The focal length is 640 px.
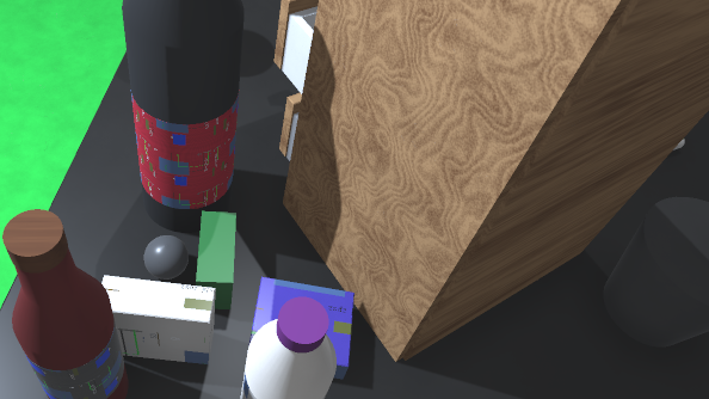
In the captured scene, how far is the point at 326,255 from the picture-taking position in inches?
24.10

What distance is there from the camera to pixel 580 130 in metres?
0.365

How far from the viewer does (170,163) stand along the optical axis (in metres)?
0.526

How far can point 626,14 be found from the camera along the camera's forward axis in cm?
28.2

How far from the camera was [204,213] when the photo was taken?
0.569 m

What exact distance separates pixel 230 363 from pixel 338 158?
19.9cm

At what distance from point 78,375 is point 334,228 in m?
0.249

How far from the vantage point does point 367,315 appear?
588 millimetres

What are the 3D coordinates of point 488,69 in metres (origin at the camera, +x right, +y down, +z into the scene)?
(0.072, -0.070, 0.348)

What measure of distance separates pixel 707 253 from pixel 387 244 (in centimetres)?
28.9

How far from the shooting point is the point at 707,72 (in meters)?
0.430

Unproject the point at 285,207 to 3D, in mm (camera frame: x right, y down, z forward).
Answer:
(-71, 8, 651)

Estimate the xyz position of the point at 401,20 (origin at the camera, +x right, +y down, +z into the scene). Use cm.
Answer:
(2.9, -11.0, 39.1)

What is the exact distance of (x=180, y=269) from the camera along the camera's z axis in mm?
561

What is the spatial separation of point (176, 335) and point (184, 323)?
2.4cm

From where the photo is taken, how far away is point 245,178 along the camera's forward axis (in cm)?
66.3

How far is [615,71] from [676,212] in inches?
13.04
